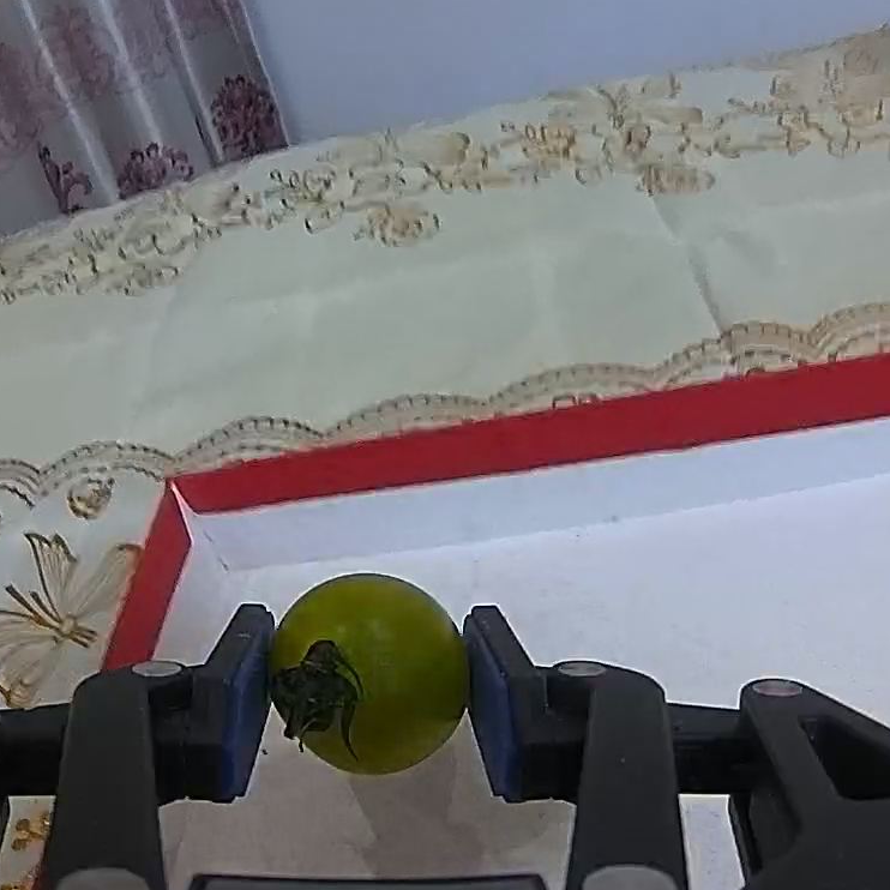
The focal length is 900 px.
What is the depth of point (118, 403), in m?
0.326
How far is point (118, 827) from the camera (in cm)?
6.7
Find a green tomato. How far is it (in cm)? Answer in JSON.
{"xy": [365, 655], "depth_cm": 12.7}
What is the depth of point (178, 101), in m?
1.101
